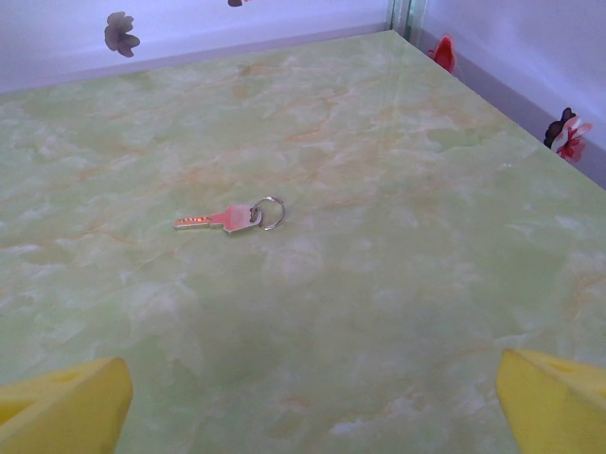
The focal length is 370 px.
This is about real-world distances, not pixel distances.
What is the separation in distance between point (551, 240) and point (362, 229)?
0.352 ft

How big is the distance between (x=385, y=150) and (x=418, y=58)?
6.49 inches

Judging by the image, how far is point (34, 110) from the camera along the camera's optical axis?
0.317 meters

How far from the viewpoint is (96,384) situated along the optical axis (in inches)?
3.20

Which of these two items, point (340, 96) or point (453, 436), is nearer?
point (453, 436)

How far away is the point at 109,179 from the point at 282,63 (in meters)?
0.207

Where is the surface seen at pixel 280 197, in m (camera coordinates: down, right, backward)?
(-0.019, -0.016, -0.236)

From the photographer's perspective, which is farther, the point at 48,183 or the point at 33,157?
the point at 33,157

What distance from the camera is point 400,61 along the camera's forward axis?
1.205ft

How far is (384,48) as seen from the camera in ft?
1.272

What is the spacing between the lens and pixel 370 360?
0.163 meters

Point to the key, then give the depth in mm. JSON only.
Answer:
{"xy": [227, 219], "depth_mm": 222}

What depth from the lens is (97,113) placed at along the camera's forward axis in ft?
1.025

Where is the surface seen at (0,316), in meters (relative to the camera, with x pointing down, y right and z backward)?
(0.044, -0.152, -0.182)

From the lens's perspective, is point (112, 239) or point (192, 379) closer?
point (192, 379)

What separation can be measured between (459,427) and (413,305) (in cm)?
5.6

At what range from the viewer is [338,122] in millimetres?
293

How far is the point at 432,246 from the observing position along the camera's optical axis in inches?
8.13
